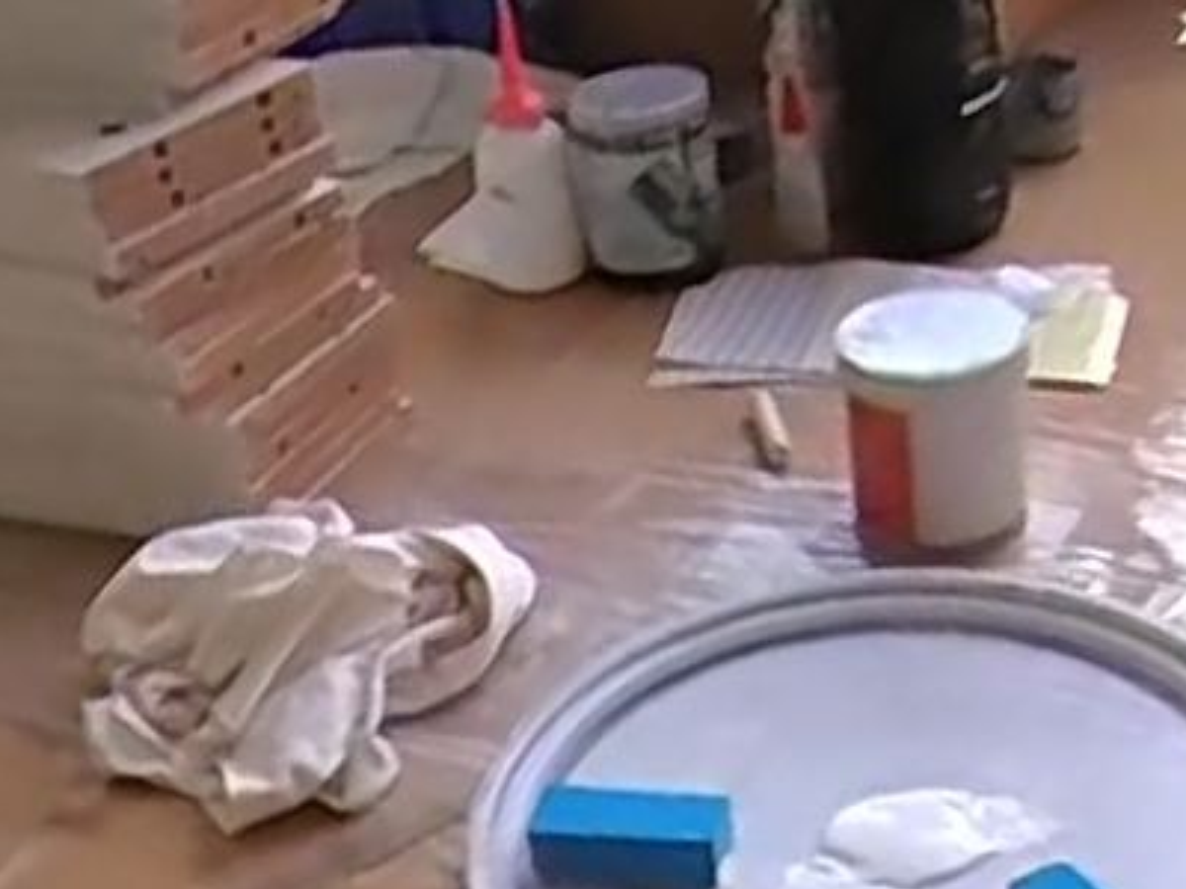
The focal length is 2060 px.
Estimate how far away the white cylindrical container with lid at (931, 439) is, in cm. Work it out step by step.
Edge pixels: (931, 287), (931, 554)
Real size ≈ 12.3 cm
Apparent size = 554 − 287 = 267 px
Depth = focal length × real size ÷ apparent size = 2060 × 12.3 ÷ 267 = 94.9 cm
